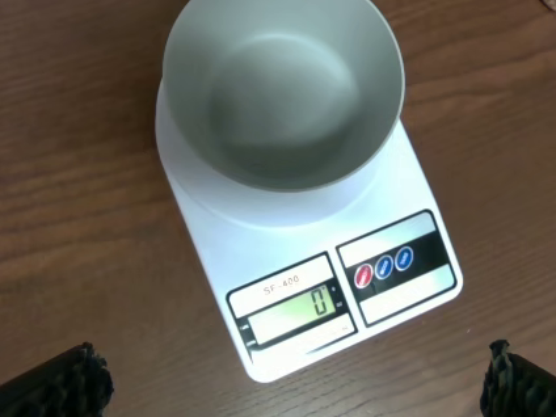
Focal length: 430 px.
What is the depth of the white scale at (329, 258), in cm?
27.2
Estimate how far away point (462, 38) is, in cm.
31.5
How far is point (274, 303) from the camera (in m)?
0.26
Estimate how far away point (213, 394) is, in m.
0.27
